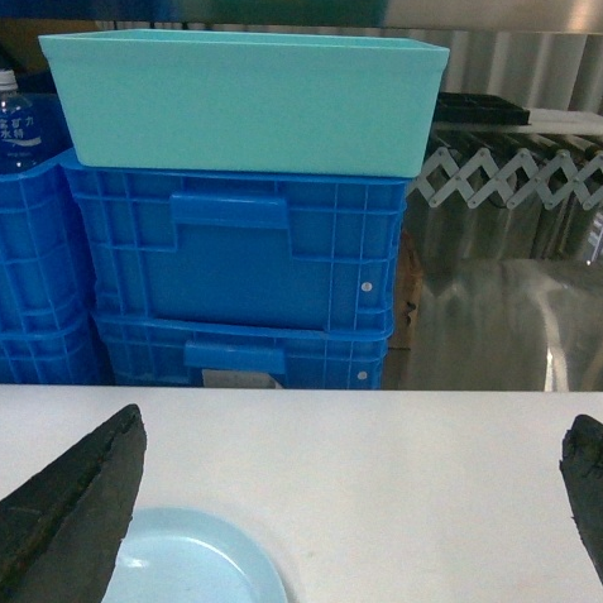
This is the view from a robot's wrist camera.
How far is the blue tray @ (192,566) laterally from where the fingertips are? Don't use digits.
left: four inches
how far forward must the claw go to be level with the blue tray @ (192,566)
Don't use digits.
five inches
